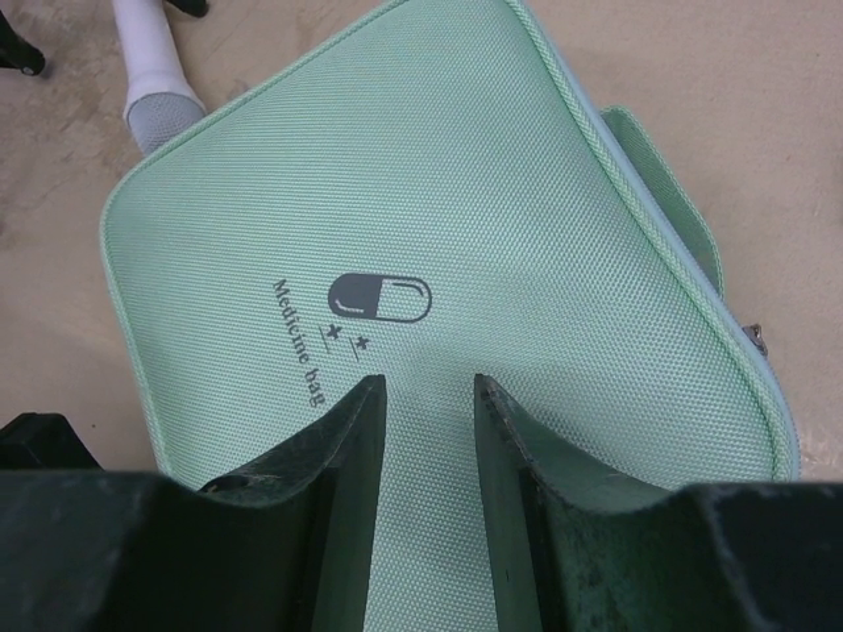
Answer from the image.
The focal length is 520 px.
Give the horizontal offset in the image from the fingertips to the pill logo.
A) right: 0.020 m
B) left: 0.020 m
B)

Let me know the depth of the pill logo.
A) 0.091 m
B) 0.715 m
C) 0.181 m
D) 0.360 m
C)

